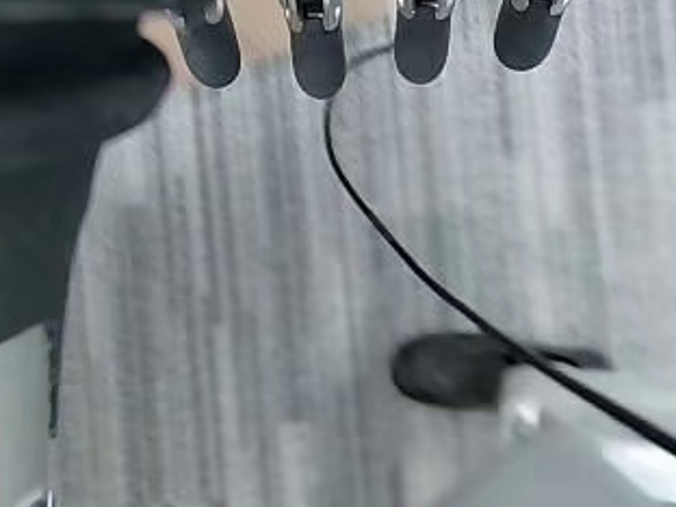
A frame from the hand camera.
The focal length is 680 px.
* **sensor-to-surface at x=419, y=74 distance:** 21 centimeters
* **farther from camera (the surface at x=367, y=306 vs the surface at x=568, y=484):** The surface at x=367, y=306
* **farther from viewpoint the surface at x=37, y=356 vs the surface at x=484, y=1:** The surface at x=484, y=1
